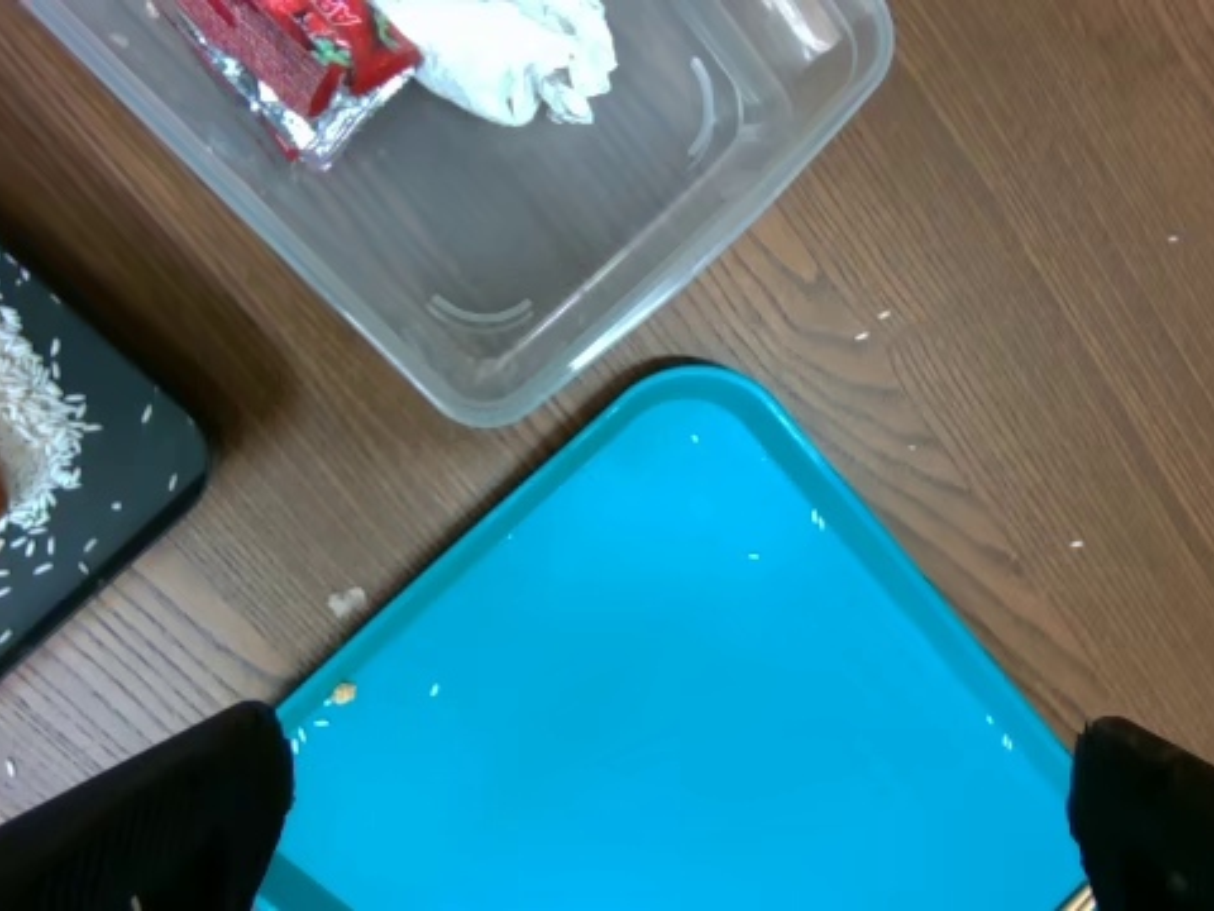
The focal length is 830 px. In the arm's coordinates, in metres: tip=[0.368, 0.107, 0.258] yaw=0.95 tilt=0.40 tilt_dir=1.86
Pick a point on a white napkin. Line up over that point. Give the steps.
White napkin: at (519, 51)
Going straight down, the gripper lands at: (525, 454)
Gap right in the image ≈ -0.003 m
Gap up in the image ≈ 0.144 m
Image right, in the arm's axes = (cos(yaw), sin(yaw)) = (cos(0.95), sin(0.95)) = (0.582, 0.813)
Image up, in the arm's axes = (-sin(yaw), cos(yaw)) = (-0.813, 0.582)
Move = gap right * image right + gap up * image up = -0.003 * (0.582, 0.813) + 0.144 * (-0.813, 0.582) = (-0.119, 0.081) m
Target = tip + move = (0.368, 0.107) + (-0.119, 0.081) = (0.249, 0.188) m
Distance to move = sqrt((-0.119)^2 + 0.081^2) = 0.144 m
Already lined up (within 0.02 m)? 0.144 >= 0.02, so no
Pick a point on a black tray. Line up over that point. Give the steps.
Black tray: at (142, 464)
Going straight down, the gripper lands at: (525, 454)
Gap right in the image ≈ -0.140 m
Gap up in the image ≈ 0.001 m
Image right, in the arm's axes = (cos(yaw), sin(yaw)) = (cos(0.95), sin(0.95)) = (0.582, 0.813)
Image up, in the arm's axes = (-sin(yaw), cos(yaw)) = (-0.813, 0.582)
Move = gap right * image right + gap up * image up = -0.140 * (0.582, 0.813) + 0.001 * (-0.813, 0.582) = (-0.082, -0.113) m
Target = tip + move = (0.368, 0.107) + (-0.082, -0.113) = (0.286, -0.006) m
Distance to move = sqrt((-0.082)^2 + (-0.113)^2) = 0.140 m
Already lined up (within 0.02 m)? 0.140 >= 0.02, so no
